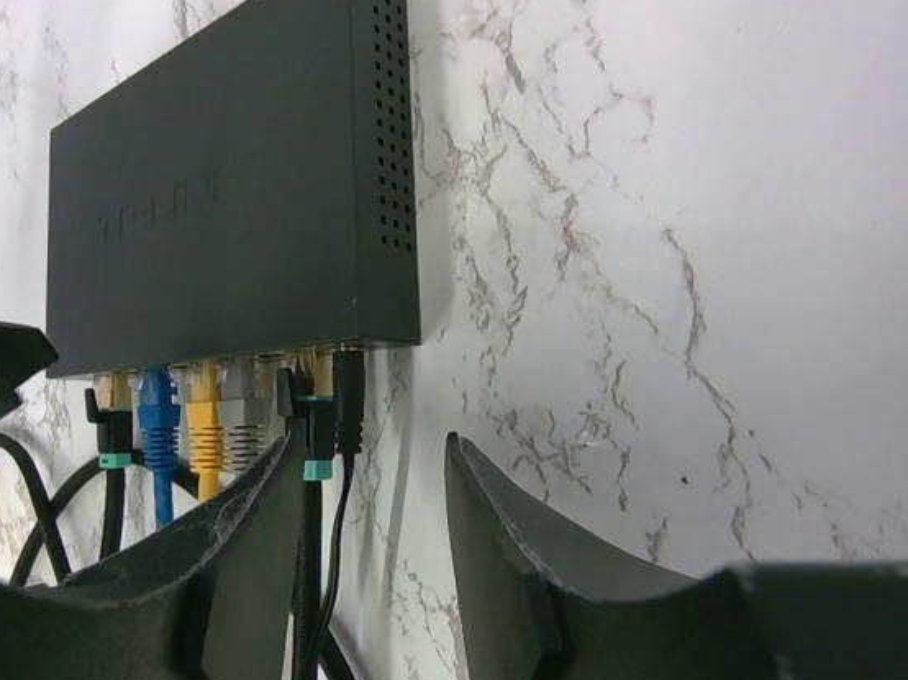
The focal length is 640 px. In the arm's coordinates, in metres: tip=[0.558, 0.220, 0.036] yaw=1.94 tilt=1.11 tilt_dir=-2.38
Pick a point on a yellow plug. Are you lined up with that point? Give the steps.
Yellow plug: at (204, 415)
Going straight down, the gripper lands at: (422, 451)
Error right in the picture ≈ -0.069 m
Error up in the picture ≈ 0.011 m
Picture right, in the arm's axes = (cos(yaw), sin(yaw)) = (cos(1.94), sin(1.94)) = (-0.361, 0.933)
Picture up, in the arm's axes = (-sin(yaw), cos(yaw)) = (-0.933, -0.361)
Move = error right × picture right + error up × picture up = -0.069 × (-0.361, 0.933) + 0.011 × (-0.933, -0.361) = (0.015, -0.068) m
Goal = tip + move = (0.558, 0.220) + (0.015, -0.068) = (0.573, 0.152) m
Distance to move = √(0.015² + (-0.068)²) = 0.070 m
Lined up (within 0.02 m)? 0.070 ≥ 0.02, so no
